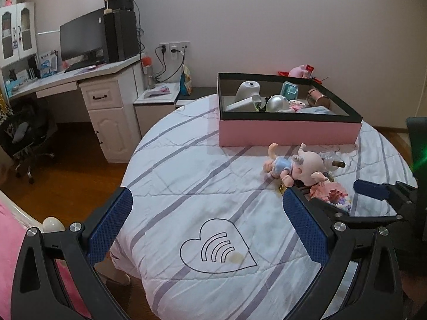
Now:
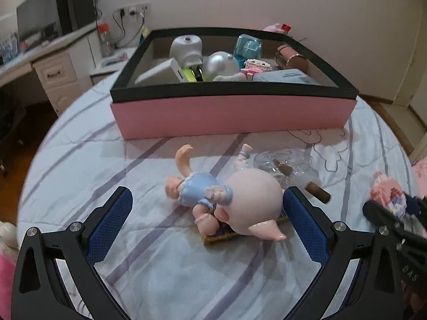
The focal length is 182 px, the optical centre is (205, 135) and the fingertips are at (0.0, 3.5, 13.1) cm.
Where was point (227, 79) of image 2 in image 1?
[286, 111]
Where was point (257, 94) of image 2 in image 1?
[303, 120]
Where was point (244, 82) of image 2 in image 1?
[297, 113]
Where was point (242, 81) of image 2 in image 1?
[296, 113]
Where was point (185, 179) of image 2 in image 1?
[275, 159]
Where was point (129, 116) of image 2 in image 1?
[230, 129]
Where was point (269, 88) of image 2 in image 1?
[310, 117]
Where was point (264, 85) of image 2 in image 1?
[308, 115]
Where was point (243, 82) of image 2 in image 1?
[296, 113]
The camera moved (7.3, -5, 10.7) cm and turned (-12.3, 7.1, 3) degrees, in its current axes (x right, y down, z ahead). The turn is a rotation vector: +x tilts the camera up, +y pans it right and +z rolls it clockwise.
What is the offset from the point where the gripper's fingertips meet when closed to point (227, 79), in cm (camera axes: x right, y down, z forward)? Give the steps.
Match in image 1: (286, 111)
Lens distortion: too large to triangulate
Depth ≈ 16.8 cm
Right of the camera ≈ 2.1 cm
Down from the camera ≈ -5.4 cm
From the fingertips = (right, down, depth) − fingertips = (2.1, -5.4, 16.8) − (0.0, 3.5, 13.1) = (2.1, -8.9, 3.7) cm
If I closed now, would that point be between the fingertips? no
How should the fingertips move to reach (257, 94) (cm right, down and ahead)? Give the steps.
Match in image 1: (303, 120)
Lens distortion: too large to triangulate
Depth ≈ 15.5 cm
Right of the camera ≈ 4.6 cm
Down from the camera ≈ -3.7 cm
From the fingertips = (right, down, depth) − fingertips = (4.6, -3.7, 15.5) − (0.0, 3.5, 13.1) = (4.6, -7.2, 2.4) cm
If I closed now, would that point be between the fingertips? no
